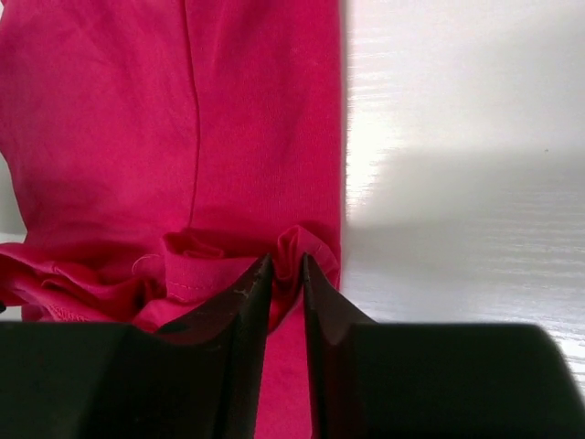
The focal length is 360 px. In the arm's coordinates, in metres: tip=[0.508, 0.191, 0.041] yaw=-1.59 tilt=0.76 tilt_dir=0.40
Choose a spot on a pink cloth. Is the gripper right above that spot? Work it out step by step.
Pink cloth: pixel (171, 127)
Where the gripper would land: (291, 259)
Gap right in the image ≈ -0.062 m
Gap up in the image ≈ 0.056 m
Image right, in the arm's axes = (cos(yaw), sin(yaw)) = (cos(-1.59), sin(-1.59)) = (-0.019, -1.000)
Image up, in the arm's axes = (-sin(yaw), cos(yaw)) = (1.000, -0.019)
Move = gap right × image right + gap up × image up = -0.062 × (-0.019, -1.000) + 0.056 × (1.000, -0.019) = (0.057, 0.061) m
Goal = tip + move = (0.508, 0.191) + (0.057, 0.061) = (0.565, 0.252) m
Distance to move = √(0.057² + 0.061²) = 0.083 m
Lined up (within 0.02 m)? 0.083 ≥ 0.02, so no
